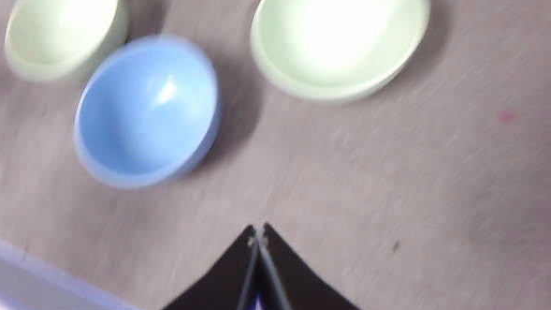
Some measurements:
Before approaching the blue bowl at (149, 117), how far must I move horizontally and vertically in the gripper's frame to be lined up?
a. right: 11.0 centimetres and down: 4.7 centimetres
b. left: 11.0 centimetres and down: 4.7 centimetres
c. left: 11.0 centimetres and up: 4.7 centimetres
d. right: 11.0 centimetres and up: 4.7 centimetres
b.
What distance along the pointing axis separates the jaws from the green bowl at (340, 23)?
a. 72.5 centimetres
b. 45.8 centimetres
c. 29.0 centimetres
c.
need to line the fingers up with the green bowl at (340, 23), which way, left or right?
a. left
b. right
b.
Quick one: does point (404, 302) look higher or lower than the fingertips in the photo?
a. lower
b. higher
a.
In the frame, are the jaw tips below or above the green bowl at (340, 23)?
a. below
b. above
a.
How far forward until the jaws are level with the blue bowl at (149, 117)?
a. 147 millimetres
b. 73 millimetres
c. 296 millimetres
c.
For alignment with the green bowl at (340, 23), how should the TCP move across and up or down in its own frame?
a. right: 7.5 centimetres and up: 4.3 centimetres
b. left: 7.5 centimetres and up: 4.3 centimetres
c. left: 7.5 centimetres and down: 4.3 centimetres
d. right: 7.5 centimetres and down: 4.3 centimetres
a.
